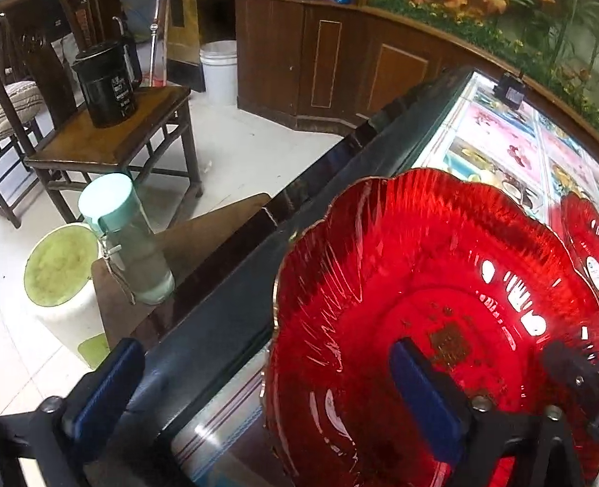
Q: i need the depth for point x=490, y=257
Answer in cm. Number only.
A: 16.2
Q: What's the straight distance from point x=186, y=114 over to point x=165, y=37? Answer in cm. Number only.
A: 119.3
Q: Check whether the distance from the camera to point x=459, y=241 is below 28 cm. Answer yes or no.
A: yes
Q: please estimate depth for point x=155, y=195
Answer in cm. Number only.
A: 107.7
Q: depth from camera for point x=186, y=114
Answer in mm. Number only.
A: 856
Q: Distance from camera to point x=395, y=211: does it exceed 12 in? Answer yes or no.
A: no
